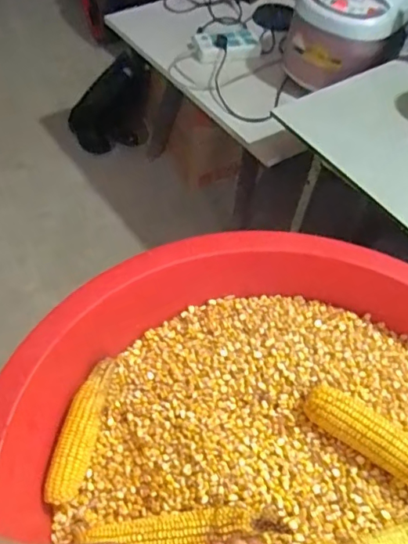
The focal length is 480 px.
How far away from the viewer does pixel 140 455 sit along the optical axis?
0.588m

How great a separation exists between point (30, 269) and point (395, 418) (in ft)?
4.503

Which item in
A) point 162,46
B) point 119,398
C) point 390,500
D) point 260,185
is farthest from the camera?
point 260,185

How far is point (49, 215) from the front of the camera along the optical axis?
1.822m

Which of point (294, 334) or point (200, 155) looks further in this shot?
point (200, 155)

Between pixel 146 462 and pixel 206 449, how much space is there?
0.266 feet

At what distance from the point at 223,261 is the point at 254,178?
1.159m

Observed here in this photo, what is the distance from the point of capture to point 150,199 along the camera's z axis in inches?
80.29

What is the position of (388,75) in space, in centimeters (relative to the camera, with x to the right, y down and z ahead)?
(41.7, -43.3, 124.5)

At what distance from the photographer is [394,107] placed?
1215mm

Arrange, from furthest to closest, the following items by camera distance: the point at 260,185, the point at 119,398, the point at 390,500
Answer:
1. the point at 260,185
2. the point at 119,398
3. the point at 390,500

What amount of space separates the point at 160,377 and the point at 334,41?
1025mm

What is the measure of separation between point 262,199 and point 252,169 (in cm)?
11.1

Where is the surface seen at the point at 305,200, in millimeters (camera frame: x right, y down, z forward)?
(235, -156, 1206)

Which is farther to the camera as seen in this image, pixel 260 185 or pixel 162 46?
pixel 260 185

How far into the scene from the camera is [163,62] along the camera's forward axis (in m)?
1.494

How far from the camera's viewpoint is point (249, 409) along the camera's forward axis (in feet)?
2.071

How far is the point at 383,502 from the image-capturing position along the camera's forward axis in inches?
21.79

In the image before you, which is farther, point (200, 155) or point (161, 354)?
point (200, 155)

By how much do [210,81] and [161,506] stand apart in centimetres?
119.1

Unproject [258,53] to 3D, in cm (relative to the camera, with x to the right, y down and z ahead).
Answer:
(14.4, -59.7, 151.6)

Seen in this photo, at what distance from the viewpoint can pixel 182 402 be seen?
0.615 meters

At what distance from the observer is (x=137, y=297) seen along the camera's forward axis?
65.2 cm
